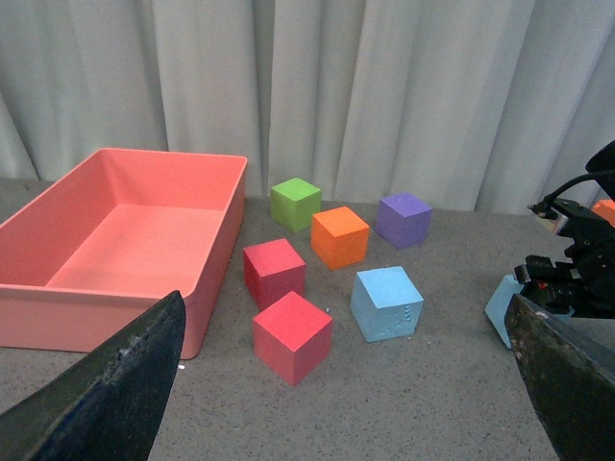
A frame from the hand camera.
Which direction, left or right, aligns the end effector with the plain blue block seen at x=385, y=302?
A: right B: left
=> A: right
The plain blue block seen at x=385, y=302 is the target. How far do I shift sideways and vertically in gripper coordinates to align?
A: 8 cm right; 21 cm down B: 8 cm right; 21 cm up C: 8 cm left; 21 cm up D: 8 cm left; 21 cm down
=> A: 8 cm right; 21 cm down
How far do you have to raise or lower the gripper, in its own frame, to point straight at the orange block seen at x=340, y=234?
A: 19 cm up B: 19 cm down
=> B: 19 cm down
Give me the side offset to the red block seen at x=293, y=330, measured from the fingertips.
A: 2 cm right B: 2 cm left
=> B: 2 cm left
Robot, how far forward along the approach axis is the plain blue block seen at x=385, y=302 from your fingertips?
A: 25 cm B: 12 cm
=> A: 25 cm
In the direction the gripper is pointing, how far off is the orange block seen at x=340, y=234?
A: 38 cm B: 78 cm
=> A: 38 cm
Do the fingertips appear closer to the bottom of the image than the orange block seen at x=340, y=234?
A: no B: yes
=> B: yes
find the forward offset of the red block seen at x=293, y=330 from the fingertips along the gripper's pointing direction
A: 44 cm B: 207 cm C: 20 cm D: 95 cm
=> C: 20 cm
